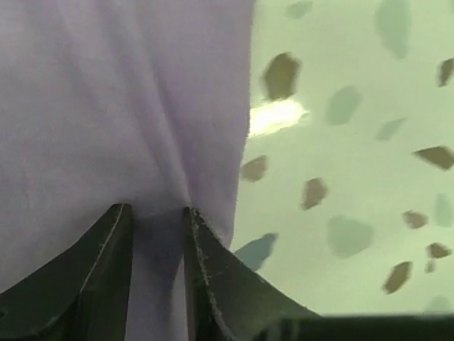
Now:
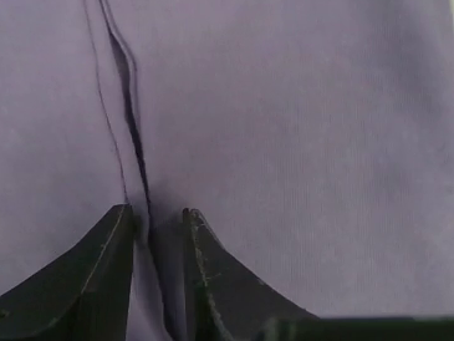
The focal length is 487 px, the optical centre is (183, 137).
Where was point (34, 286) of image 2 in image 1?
on the gripper
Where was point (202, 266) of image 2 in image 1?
on the gripper
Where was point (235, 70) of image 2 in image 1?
hidden
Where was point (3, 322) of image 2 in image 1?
on the gripper
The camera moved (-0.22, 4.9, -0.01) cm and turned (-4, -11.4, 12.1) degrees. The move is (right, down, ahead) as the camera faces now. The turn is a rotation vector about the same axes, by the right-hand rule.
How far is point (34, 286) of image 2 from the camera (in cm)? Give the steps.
Match in image 1: it moves with the camera, so can't triangulate
Estimated depth ≈ 8.6 cm
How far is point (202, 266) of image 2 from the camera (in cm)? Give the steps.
Match in image 1: it moves with the camera, so can't triangulate
Estimated depth ≈ 9.6 cm
